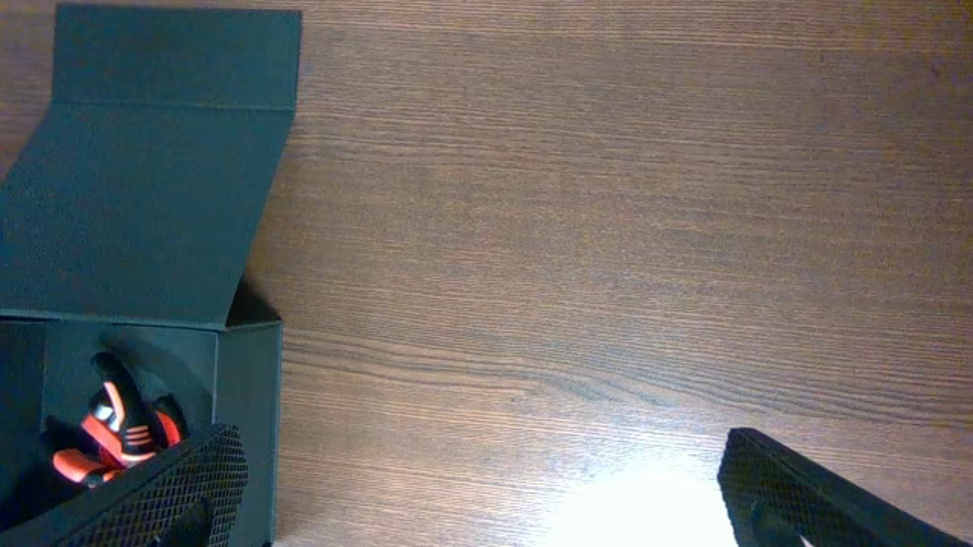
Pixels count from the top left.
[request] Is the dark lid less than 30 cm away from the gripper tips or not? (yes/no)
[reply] no
